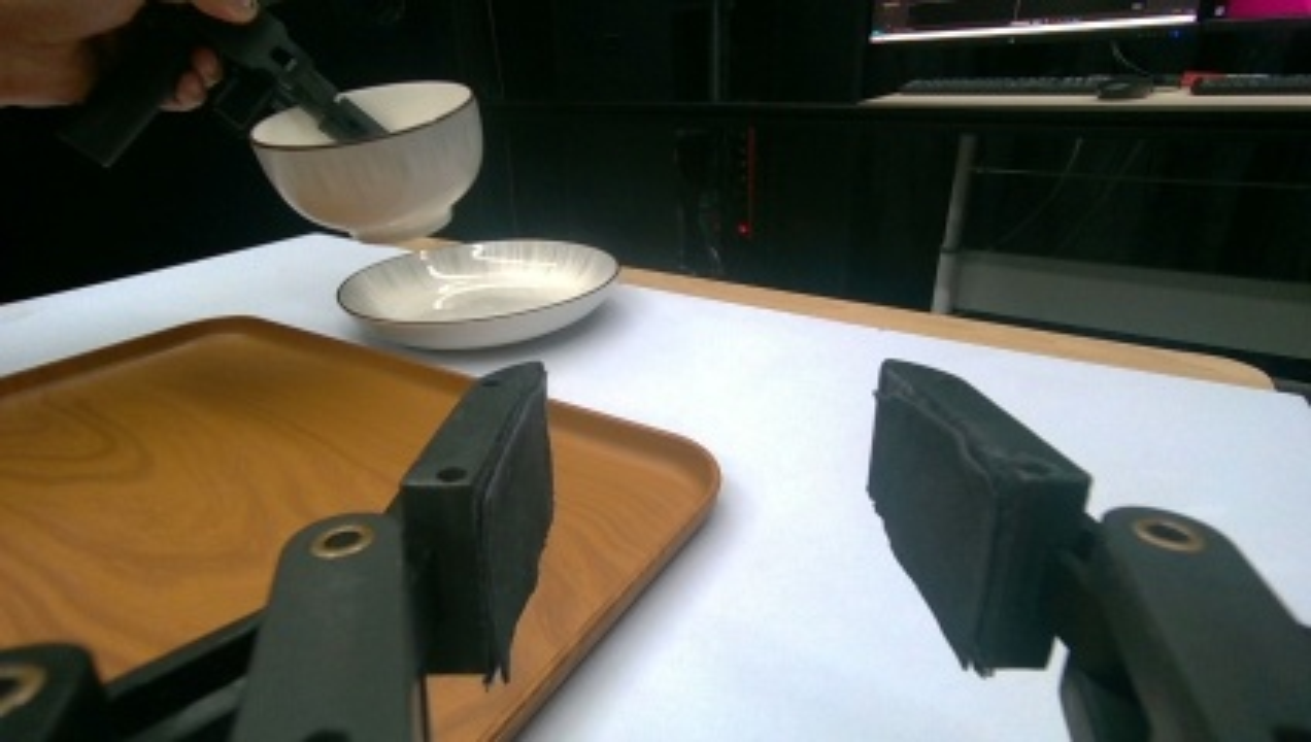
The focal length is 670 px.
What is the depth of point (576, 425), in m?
0.303
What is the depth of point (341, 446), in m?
0.302
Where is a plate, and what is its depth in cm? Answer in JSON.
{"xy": [477, 289], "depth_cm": 50.0}
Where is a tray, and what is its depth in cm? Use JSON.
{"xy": [140, 465], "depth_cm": 29.1}
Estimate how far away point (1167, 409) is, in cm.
31.9
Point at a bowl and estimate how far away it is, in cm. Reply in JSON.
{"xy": [378, 153], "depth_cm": 33.4}
